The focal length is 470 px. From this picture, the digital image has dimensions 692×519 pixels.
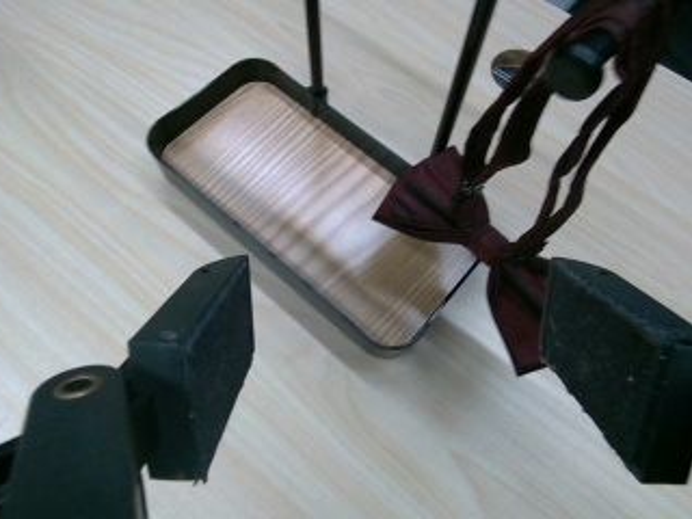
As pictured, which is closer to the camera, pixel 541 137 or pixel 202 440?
pixel 202 440

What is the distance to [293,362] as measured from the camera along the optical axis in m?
0.264

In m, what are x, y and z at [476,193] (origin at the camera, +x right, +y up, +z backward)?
(0.059, 0.030, -0.212)

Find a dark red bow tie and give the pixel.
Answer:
(444, 206)

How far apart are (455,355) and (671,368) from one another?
0.208 meters

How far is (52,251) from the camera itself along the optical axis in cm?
28.4

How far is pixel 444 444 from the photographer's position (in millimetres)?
250

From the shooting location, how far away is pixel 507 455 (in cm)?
24.9

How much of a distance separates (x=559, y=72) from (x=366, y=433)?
20.3 centimetres

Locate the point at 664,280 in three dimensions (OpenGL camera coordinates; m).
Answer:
(0.203, -0.013, -0.293)

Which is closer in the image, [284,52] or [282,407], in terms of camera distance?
[282,407]

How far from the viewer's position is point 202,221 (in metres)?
0.296

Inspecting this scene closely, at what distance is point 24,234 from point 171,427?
0.910 feet

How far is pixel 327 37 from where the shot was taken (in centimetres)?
36.2

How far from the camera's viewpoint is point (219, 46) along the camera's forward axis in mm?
354

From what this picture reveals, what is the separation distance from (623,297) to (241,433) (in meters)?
0.216

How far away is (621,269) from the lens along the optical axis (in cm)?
29.5

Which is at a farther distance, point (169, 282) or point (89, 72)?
point (89, 72)
